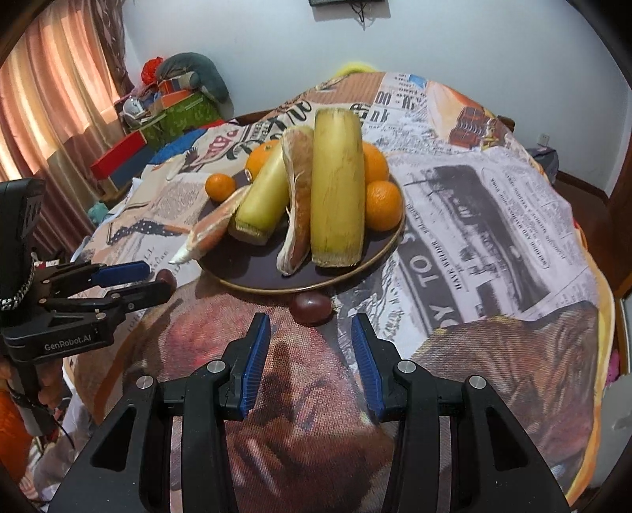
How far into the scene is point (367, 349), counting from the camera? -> Depth: 9.0 cm.
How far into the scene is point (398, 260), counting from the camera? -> Depth: 16.6 cm.
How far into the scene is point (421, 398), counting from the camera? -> Depth: 6.1 cm.
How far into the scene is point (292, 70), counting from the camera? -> Depth: 114.9 cm.
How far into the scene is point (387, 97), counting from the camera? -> Depth: 42.8 cm.
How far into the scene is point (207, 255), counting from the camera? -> Depth: 19.4 cm.
